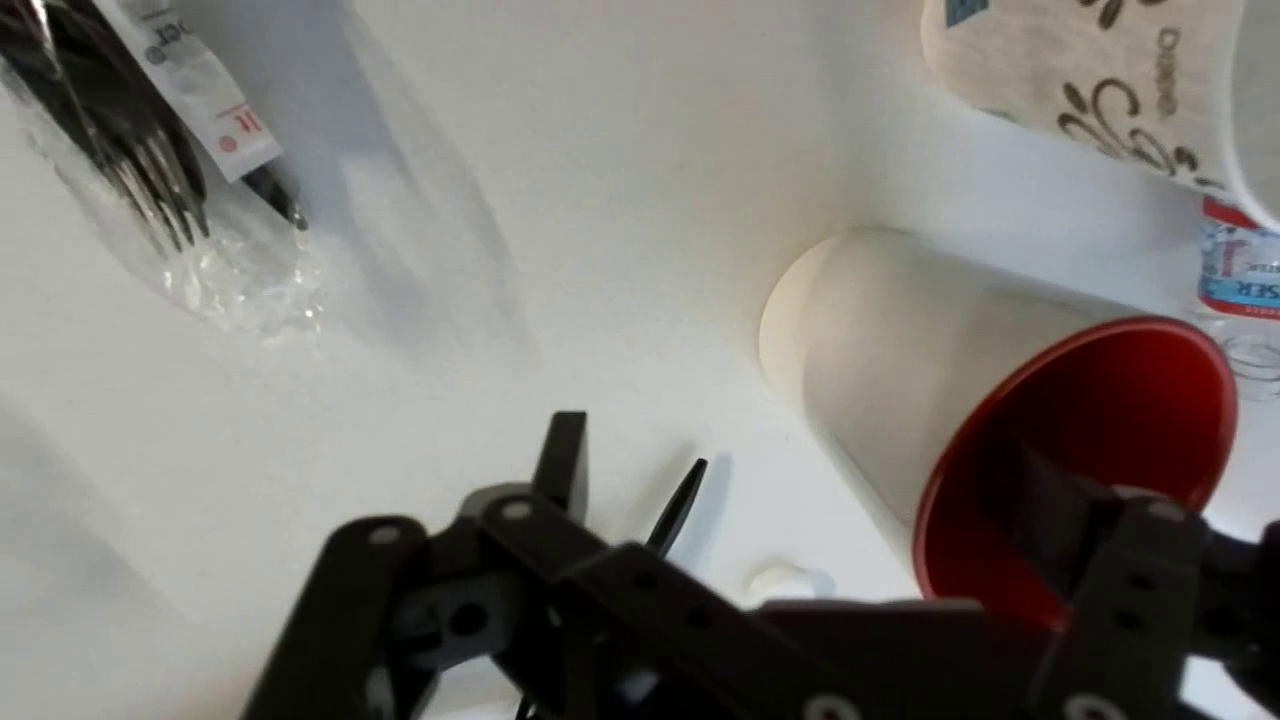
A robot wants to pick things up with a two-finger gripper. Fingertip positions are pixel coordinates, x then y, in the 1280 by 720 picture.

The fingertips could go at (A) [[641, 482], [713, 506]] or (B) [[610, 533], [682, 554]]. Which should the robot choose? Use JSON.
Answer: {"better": "A", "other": "slips"}

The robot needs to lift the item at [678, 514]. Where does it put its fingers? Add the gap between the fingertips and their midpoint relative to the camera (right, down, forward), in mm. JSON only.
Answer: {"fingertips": [[643, 482], [712, 503]], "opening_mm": 31, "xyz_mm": [13, 48, 273]}

